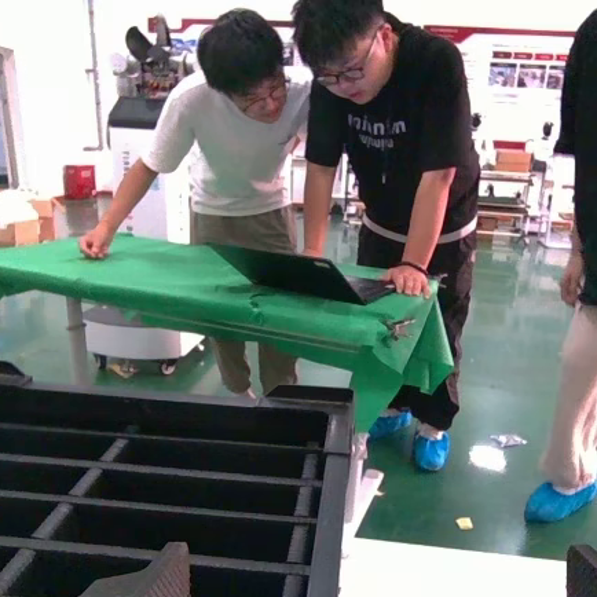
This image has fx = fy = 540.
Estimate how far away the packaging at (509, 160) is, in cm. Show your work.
True size ≈ 38.2 cm
Endpoints: (497, 159), (531, 163)
Size in pixels = √((531 − 497)² + (163 − 159)²) = 34 px
Depth = focal length × true size / size in pixels = 540 × 38.2 / 34 = 606.7 cm
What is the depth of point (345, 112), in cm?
133.8
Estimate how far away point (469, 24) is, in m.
6.033
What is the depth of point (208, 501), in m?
0.444
